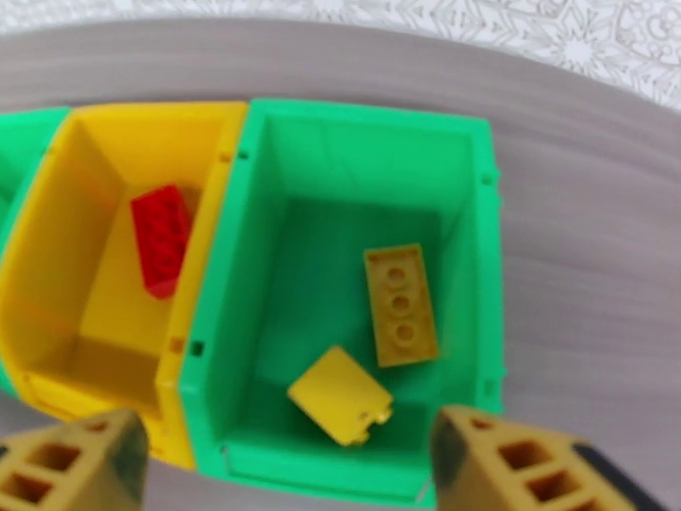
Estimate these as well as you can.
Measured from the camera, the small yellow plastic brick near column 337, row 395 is 7.2in away.
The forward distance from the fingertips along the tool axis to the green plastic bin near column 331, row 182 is 6.8in.
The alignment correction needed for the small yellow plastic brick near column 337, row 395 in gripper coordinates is 0.7in to the right and 2.7in down.
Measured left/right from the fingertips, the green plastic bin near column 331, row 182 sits 0.8in to the right.
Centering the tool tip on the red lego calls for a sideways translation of 3.2in to the left.
